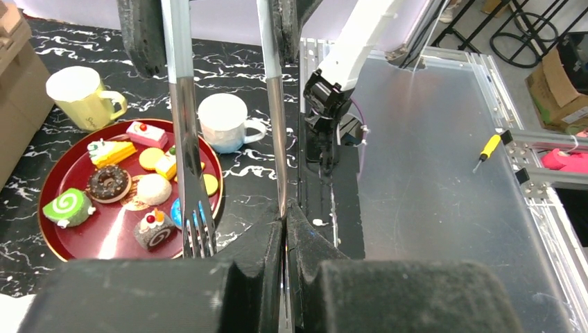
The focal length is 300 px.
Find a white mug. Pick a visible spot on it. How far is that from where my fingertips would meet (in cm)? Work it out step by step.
Where the fingertips would meet: at (283, 205), depth ≈ 14.9 cm
White mug: at (225, 123), depth ≈ 54.2 cm
Ahead = object depth - fingertip depth = 54.2 - 14.9 = 39.3 cm
Right of the fingertips ≈ -11.1 cm
Down from the fingertips ≈ -10.1 cm
Distance = √(ahead² + right² + down²) = √(39.3² + (-11.1)² + (-10.1)²) = 42.1 cm
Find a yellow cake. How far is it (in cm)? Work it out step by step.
Pixel: (109, 152)
Opposite edges: (109, 141), (115, 163)
Size in pixels = √((115 - 109)² + (163 - 141)²) = 23 px
Physical size ≈ 4.2 cm
Distance from the camera = focal length × physical size / size in pixels = 300 × 4.2 / 23 = 54.8 cm
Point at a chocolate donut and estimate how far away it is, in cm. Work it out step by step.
Pixel: (109, 183)
Opposite edges: (95, 171), (122, 197)
Size in pixels = √((122 - 95)² + (197 - 171)²) = 37 px
Physical size ≈ 6.7 cm
Distance from the camera = focal length × physical size / size in pixels = 300 × 6.7 / 37 = 54.3 cm
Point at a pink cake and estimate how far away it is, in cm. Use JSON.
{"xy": [145, 134], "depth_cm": 56.6}
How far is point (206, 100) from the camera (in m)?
0.558
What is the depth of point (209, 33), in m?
0.773
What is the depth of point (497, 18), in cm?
240.2
